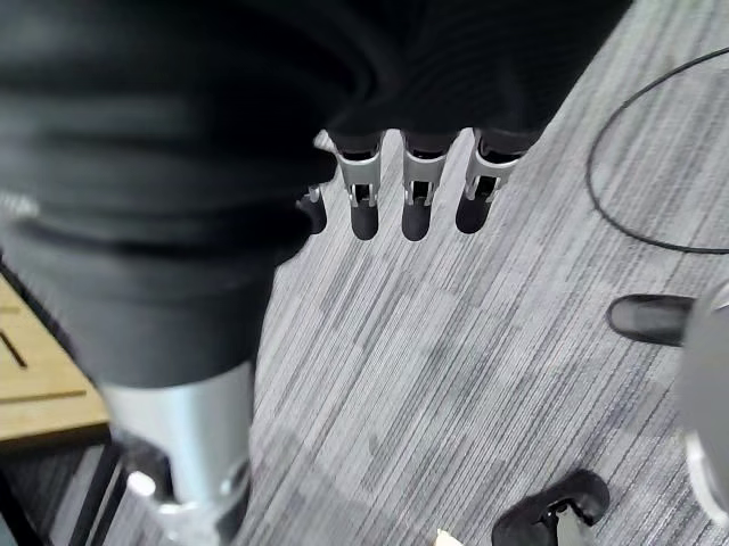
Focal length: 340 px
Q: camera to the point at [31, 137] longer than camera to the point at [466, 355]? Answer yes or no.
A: no
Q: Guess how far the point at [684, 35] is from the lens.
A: 54.5cm
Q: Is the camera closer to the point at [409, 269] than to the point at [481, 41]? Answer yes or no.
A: no
